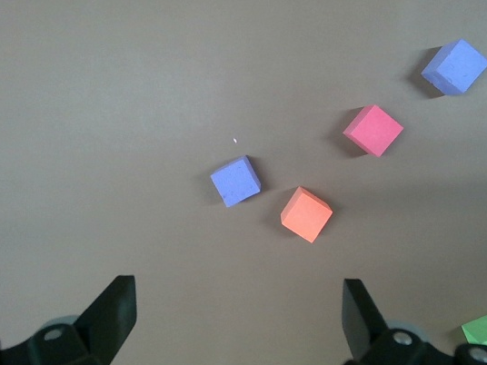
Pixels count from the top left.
Which way would a fan aimed from the light blue block at (x=457, y=64) at the orange block at (x=306, y=213) push the air, left or right as seen by the camera? left
If the camera swivels sideways, in which direction, right or left, is the light blue block at (x=457, y=64) lost before it is ever centred? left
For a narrow frame that holds only half the photo, right or left, which half should go in so the pink block at (x=372, y=130) is included? right
